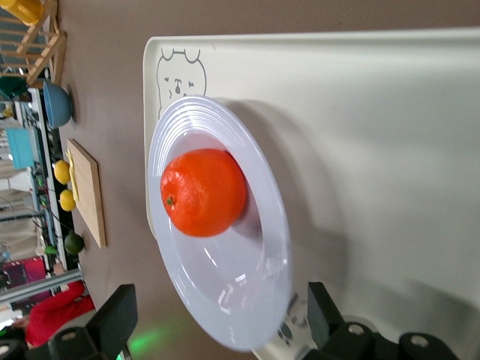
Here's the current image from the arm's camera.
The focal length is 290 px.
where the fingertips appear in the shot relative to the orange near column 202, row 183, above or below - below
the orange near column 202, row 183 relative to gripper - 0.017 metres to the left, 0.052 metres up, 0.056 metres forward
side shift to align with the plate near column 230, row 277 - 0.001 metres to the right
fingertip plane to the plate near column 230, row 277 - 0.111 metres
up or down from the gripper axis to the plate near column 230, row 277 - down
